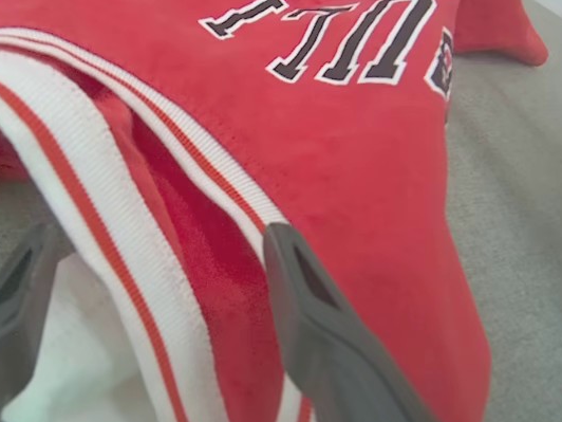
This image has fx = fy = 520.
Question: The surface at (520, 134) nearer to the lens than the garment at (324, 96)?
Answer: No.

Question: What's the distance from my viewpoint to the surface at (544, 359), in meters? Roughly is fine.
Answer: 0.21 meters.

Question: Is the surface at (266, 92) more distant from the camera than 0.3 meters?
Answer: No.

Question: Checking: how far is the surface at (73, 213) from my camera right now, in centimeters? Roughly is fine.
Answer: It's 10 centimeters away.

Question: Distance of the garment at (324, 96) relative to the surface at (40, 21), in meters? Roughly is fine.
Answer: About 0.09 meters apart.

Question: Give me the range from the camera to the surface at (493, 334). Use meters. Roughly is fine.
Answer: Roughly 0.20 meters from the viewpoint.

